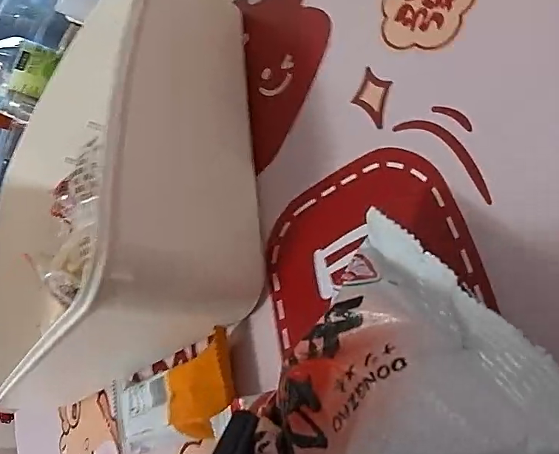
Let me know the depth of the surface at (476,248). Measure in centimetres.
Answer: 13.8cm
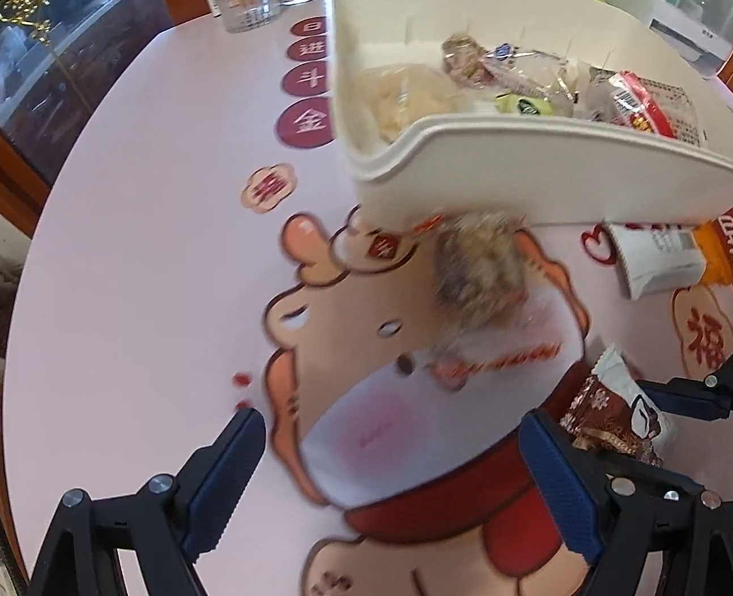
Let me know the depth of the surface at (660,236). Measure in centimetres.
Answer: 16.5cm
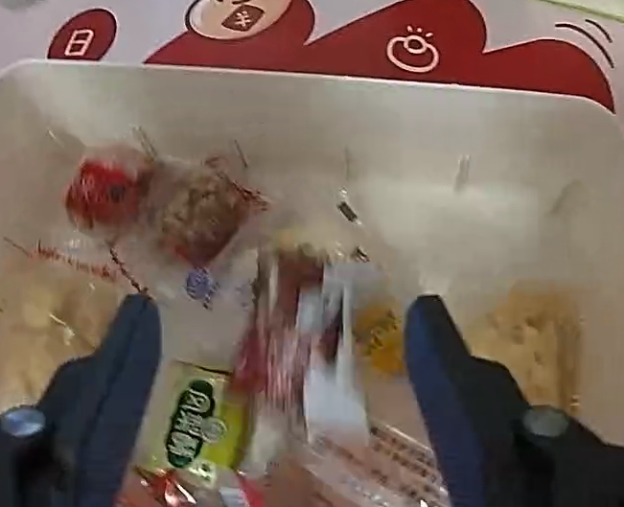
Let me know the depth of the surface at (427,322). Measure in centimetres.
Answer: 11.4cm
